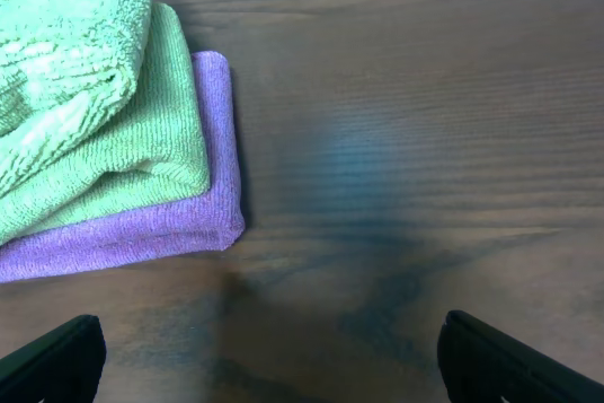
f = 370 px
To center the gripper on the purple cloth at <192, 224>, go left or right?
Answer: Left
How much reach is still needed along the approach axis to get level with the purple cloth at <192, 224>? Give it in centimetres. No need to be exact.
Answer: 8cm
